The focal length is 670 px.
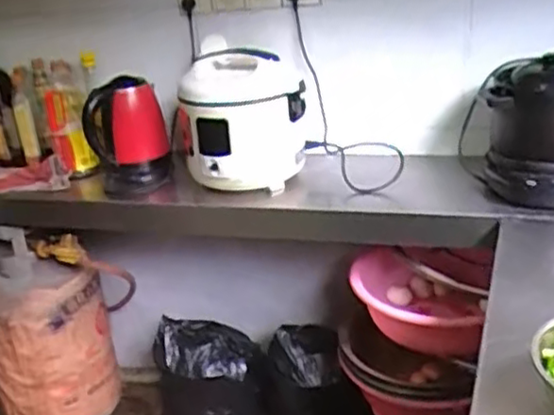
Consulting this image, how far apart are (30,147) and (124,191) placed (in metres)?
0.379

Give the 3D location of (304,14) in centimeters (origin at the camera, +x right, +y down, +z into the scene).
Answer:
(6.2, -44.1, 153.3)

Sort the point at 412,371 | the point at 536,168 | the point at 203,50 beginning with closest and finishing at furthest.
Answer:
the point at 536,168, the point at 412,371, the point at 203,50

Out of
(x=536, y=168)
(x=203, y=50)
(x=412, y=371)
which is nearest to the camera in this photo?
(x=536, y=168)

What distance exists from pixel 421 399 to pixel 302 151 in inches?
22.78

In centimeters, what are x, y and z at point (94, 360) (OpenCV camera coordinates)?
(-45.8, 38.6, 166.8)

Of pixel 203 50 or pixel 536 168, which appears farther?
pixel 203 50

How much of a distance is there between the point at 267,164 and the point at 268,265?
1.328ft

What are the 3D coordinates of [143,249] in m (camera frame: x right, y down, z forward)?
(-0.319, 0.101, 1.592)

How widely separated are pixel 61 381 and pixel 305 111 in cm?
90.2

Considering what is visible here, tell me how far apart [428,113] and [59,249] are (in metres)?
0.920

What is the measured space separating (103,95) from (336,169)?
0.540 m

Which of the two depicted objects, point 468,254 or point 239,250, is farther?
point 239,250

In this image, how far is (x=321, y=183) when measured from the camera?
1.475m

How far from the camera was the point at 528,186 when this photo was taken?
4.151 ft

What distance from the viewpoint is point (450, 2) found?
1.451 m

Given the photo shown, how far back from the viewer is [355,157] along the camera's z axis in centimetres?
146.8

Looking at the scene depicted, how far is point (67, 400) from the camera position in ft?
5.354

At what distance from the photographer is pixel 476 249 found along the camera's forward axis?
130.9 centimetres

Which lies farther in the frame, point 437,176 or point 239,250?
point 239,250

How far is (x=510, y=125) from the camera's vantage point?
1.311 metres

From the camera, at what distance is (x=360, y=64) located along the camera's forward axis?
149.5 cm

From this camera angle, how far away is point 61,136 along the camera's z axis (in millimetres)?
1608
